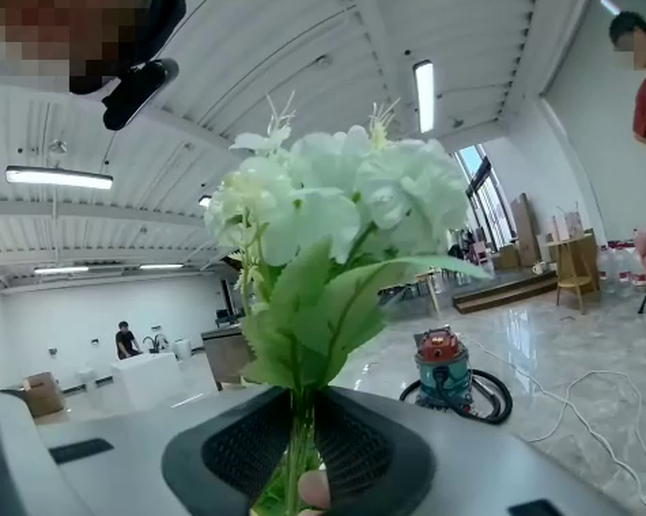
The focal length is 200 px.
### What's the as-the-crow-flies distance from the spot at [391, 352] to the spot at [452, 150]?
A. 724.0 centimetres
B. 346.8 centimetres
B

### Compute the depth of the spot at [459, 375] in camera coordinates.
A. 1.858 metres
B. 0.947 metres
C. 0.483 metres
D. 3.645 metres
B

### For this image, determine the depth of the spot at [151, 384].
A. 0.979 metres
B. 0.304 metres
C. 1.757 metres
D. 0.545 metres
C

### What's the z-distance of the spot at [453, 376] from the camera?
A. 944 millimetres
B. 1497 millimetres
A

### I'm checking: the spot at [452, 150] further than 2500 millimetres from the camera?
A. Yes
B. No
A

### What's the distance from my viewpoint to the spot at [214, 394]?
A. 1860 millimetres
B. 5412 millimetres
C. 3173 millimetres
A

